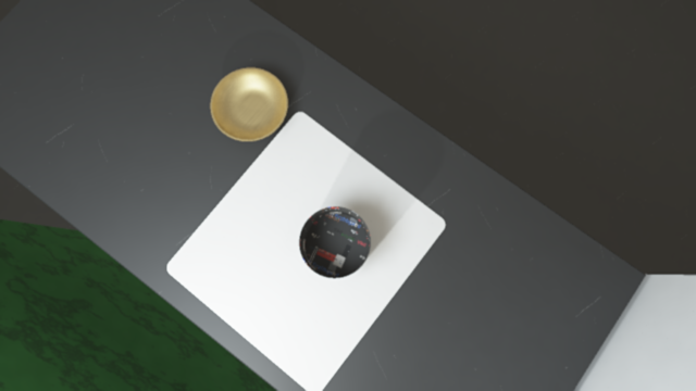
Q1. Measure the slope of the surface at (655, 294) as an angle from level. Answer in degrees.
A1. 90

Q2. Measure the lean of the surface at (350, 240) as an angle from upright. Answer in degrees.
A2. 90

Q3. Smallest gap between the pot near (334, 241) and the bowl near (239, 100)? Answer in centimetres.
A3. 18.1

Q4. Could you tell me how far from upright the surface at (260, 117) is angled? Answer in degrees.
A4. 90

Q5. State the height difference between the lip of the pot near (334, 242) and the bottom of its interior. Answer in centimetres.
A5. 8.6

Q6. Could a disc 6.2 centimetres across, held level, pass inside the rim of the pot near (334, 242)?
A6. yep

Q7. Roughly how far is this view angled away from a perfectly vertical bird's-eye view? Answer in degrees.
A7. 10

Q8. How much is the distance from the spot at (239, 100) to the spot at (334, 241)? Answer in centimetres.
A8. 34.0

